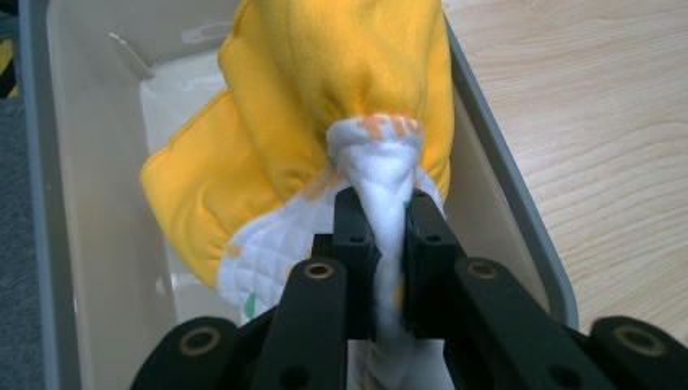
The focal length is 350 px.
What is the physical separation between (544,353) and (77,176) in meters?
0.19

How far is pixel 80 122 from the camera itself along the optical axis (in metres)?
0.18

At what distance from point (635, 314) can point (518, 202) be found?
0.15 metres

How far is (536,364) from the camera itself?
0.161 ft

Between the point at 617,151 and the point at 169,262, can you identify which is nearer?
the point at 169,262

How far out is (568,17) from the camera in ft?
0.93

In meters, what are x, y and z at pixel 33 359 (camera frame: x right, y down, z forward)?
(-0.657, 0.347, 0.740)

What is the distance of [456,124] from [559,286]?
8.4 cm

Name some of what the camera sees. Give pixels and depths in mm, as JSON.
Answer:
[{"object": "grey bin", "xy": [57, 202], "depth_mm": 149}]

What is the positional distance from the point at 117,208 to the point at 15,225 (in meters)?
0.91

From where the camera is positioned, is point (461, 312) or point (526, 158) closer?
point (461, 312)

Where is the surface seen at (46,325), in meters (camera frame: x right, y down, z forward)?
(-0.110, 0.048, 0.129)

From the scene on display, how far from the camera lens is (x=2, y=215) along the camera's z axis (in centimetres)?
82.3

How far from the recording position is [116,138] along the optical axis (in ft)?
0.68

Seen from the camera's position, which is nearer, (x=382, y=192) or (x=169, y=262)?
(x=382, y=192)

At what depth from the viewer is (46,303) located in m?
0.13

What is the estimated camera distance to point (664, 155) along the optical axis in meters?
0.25

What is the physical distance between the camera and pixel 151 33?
0.763 feet
